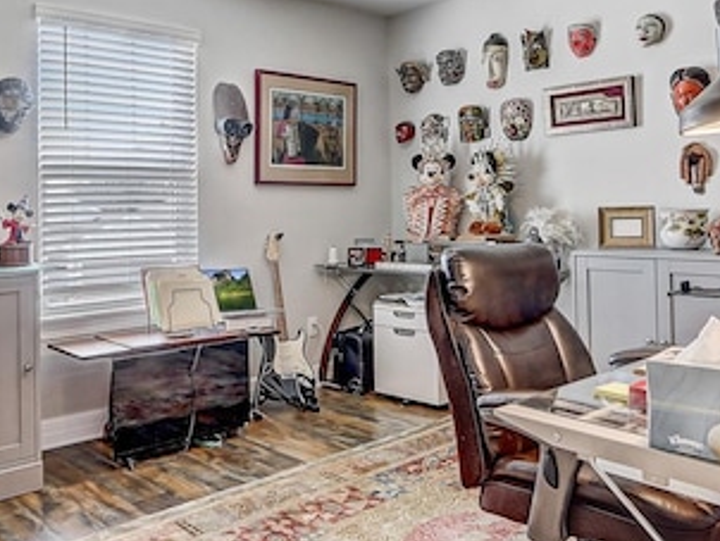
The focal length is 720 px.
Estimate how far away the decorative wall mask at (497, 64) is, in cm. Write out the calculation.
Edge pixels: (495, 32), (495, 89)
True size ~ 36.8 cm
Apparent size = 89 - 32 = 57 px
Depth = focal length * true size / apparent size = 720 * 36.8 / 57 = 464.8 cm
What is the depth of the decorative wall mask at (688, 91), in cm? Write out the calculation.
Edge pixels: (672, 105), (708, 71)
True size ~ 26.1 cm
Apparent size = sqrt((708 - 672)**2 + (105 - 71)**2) = 50 px
Depth = focal length * true size / apparent size = 720 * 26.1 / 50 = 375.8 cm
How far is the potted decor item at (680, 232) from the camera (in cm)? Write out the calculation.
Edge pixels: (659, 229), (708, 229)
True size ~ 25.1 cm
Apparent size = 708 - 659 = 49 px
Depth = focal length * true size / apparent size = 720 * 25.1 / 49 = 368.8 cm
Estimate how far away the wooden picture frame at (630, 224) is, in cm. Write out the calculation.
Edge pixels: (597, 226), (655, 226)
True size ~ 33.0 cm
Apparent size = 655 - 597 = 58 px
Depth = focal length * true size / apparent size = 720 * 33.0 / 58 = 409.7 cm
